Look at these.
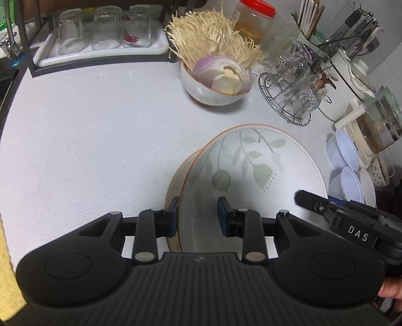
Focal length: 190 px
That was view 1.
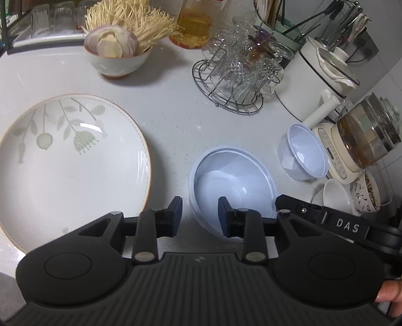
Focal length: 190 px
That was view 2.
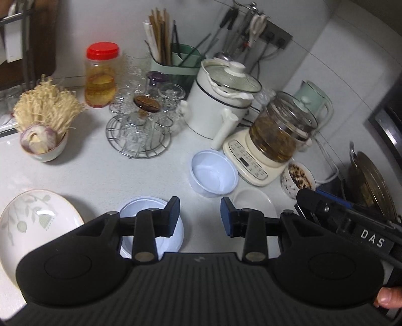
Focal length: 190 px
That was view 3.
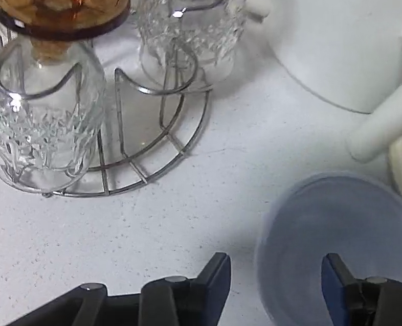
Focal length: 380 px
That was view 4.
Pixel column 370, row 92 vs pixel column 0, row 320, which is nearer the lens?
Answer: pixel column 0, row 320
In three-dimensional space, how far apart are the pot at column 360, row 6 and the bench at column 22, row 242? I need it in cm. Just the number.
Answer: 25.4
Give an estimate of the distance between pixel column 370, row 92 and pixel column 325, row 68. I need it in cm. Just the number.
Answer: 3.9
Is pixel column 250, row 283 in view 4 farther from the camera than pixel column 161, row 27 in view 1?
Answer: No.
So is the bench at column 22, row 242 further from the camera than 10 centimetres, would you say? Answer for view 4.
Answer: Yes.
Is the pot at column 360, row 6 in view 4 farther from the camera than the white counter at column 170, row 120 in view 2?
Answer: No.
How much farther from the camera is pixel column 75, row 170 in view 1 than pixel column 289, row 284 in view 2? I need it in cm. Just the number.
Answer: 15.3
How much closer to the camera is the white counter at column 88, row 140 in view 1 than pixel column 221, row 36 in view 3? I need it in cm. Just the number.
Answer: 30.9
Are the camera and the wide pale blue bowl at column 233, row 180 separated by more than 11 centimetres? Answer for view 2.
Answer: Yes.
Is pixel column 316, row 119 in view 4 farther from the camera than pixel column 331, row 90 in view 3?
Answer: No.
